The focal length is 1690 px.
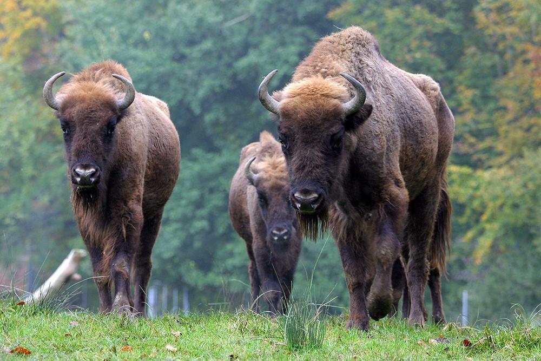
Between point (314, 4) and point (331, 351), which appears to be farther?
point (314, 4)

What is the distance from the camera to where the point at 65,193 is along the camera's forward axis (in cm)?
6594

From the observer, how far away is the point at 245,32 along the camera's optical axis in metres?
61.3

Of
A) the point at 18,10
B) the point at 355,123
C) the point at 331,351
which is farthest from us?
the point at 18,10

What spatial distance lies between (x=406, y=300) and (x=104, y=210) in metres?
5.65

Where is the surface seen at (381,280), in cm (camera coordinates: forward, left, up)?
(1566, -103, -92)

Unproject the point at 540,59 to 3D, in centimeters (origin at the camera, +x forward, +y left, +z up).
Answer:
(4997, -799, 358)

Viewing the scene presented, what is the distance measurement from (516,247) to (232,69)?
14.6 m

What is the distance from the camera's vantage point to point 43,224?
67.7 m

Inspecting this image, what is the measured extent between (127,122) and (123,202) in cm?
122

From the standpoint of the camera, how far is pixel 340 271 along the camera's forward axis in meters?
53.3

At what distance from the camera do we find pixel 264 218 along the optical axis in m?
25.4

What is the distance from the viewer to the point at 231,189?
3055 centimetres

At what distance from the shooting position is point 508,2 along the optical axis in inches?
2053

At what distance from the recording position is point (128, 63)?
60.9 m

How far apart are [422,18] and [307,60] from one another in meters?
37.4

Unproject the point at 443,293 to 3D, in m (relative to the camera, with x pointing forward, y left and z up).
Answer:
(53.97, -5.53, -3.62)

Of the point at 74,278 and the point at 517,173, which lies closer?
the point at 74,278

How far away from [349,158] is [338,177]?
0.34m

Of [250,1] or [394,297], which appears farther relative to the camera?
[250,1]

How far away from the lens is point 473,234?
50.0 meters

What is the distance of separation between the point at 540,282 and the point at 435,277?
22117 mm

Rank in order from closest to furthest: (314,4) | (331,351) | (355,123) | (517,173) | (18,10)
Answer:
1. (331,351)
2. (355,123)
3. (517,173)
4. (314,4)
5. (18,10)
